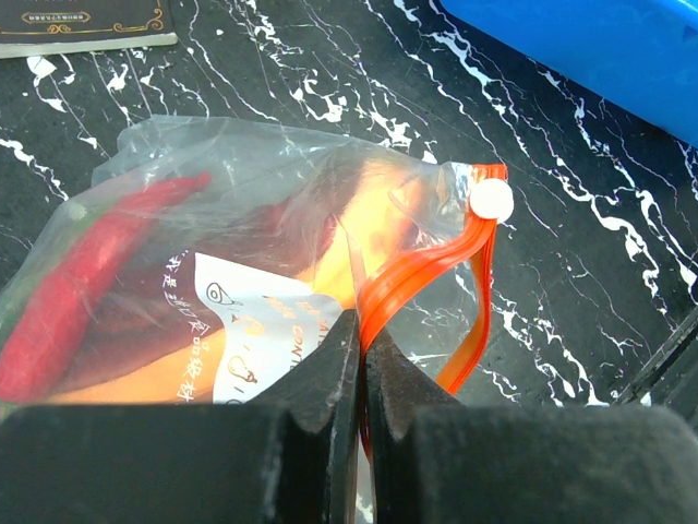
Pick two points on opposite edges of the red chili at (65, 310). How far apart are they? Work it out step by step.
Actual span ≈ 15.4 cm
Endpoints: (0, 399), (161, 181)
Apparent span = √((161 - 0)² + (399 - 181)²) = 271 px
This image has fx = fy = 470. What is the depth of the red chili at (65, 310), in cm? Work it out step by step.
Depth = focal length · actual span / apparent span = 470 · 15.4 / 271 = 26.7 cm
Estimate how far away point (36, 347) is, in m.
0.265
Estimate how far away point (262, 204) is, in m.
0.314
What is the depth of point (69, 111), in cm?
30.9
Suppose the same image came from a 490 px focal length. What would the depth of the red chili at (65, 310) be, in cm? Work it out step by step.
Depth = focal length · actual span / apparent span = 490 · 15.4 / 271 = 27.8 cm
